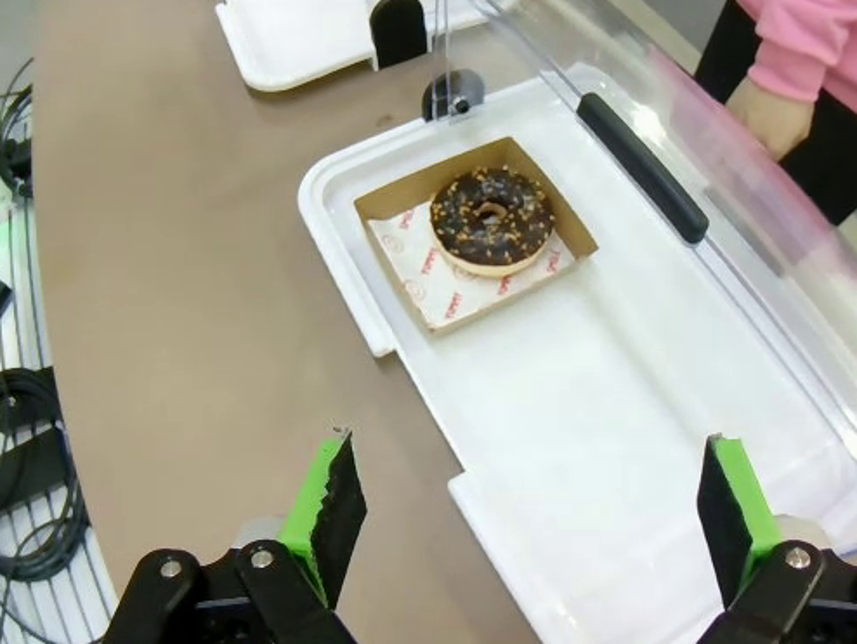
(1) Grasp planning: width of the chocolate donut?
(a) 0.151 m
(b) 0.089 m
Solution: (b) 0.089 m
